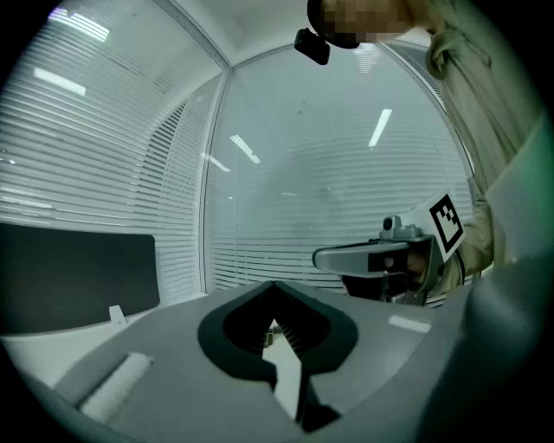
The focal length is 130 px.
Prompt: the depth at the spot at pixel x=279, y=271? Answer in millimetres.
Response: 437

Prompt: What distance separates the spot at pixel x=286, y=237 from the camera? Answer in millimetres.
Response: 436

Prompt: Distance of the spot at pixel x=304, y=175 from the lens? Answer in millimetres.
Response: 427

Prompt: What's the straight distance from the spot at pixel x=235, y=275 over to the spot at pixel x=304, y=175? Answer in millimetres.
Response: 467

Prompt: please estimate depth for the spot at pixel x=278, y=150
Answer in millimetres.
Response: 467

